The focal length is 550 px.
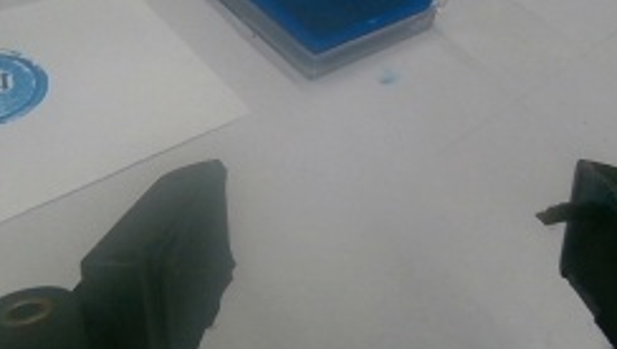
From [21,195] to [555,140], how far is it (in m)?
0.218

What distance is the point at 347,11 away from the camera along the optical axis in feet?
0.859

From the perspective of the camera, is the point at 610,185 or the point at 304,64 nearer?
the point at 610,185

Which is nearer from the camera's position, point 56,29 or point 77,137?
point 77,137

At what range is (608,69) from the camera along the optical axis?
0.960 ft

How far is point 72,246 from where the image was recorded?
0.587 feet

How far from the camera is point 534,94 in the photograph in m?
0.267

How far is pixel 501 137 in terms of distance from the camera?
24.2 cm

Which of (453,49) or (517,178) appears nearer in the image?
(517,178)

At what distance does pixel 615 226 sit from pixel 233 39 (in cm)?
20.6

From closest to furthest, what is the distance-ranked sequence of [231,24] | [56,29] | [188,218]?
[188,218], [56,29], [231,24]

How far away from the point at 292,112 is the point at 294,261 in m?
0.072

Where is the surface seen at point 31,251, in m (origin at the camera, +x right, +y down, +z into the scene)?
(-0.085, 0.024, 0.176)

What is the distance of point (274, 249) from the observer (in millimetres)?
189

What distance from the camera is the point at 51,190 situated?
191 mm

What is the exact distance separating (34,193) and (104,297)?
0.438ft

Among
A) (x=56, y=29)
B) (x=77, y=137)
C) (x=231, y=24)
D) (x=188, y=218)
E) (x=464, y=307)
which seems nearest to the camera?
(x=188, y=218)

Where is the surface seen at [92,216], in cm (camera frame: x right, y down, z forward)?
(-7.1, 1.4, 18.7)

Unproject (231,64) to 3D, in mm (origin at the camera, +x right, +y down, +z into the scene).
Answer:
(-33, -48, 246)

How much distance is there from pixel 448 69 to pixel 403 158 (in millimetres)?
71

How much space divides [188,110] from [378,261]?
0.098 metres

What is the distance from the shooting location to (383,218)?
203 mm

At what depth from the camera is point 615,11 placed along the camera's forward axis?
0.336 m
